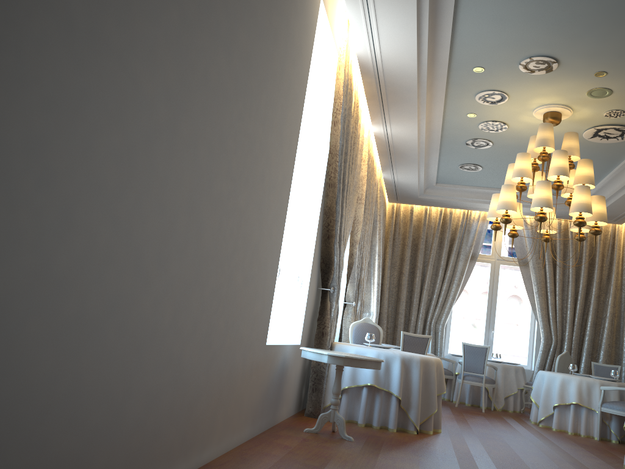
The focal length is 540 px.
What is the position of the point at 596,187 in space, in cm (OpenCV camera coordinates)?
(528, -87, 1007)

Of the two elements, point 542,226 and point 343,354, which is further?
point 542,226

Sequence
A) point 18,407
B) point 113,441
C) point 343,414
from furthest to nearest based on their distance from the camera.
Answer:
1. point 343,414
2. point 113,441
3. point 18,407

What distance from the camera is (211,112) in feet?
9.88

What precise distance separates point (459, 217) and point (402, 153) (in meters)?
3.75

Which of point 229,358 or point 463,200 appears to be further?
point 463,200

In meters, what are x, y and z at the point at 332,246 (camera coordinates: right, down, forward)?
(0.24, 0.14, 6.36)

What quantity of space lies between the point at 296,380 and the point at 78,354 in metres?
4.11

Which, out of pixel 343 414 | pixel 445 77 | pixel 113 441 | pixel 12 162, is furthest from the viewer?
pixel 445 77

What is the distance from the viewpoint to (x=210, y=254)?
321cm

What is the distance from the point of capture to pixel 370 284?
11.0m

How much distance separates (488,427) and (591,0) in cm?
532

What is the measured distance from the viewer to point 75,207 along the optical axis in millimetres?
1959

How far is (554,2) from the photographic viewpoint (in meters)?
5.15

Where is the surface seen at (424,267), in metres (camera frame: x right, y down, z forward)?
(2.55, 0.74, 12.31)

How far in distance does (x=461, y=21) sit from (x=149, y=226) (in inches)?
177

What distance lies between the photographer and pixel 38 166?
5.76ft

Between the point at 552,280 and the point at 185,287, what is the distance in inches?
408

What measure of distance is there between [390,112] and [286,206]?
342 cm

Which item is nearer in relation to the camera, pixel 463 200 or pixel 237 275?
pixel 237 275

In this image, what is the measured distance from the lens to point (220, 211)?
330 cm

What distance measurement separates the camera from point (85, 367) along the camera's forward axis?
6.96 ft

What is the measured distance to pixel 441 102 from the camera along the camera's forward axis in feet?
24.6
